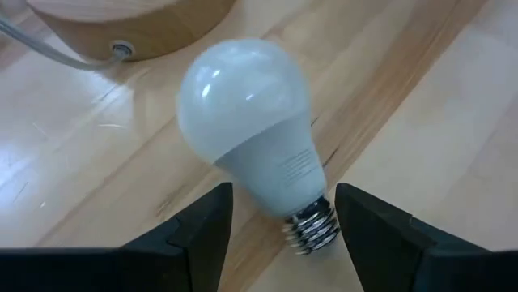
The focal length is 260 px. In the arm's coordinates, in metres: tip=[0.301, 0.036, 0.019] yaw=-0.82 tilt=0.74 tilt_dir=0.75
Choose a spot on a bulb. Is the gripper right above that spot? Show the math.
Bulb: pixel (244, 108)
Spot straight below the gripper: (285, 194)
Error right in the image ~ -0.016 m
Error up in the image ~ 0.027 m
Image right, in the arm's axes = (cos(yaw), sin(yaw)) = (cos(-0.82), sin(-0.82)) = (0.682, -0.731)
Image up, in the arm's axes = (-sin(yaw), cos(yaw)) = (0.731, 0.682)
Move = error right * image right + error up * image up = -0.016 * (0.682, -0.731) + 0.027 * (0.731, 0.682) = (0.009, 0.030) m
New position = tip + move = (0.301, 0.036) + (0.009, 0.030) = (0.310, 0.066) m
Distance to move = sqrt(0.009**2 + 0.030**2) = 0.031 m
Lined up (within 0.02 m)? 0.031 >= 0.02, so no
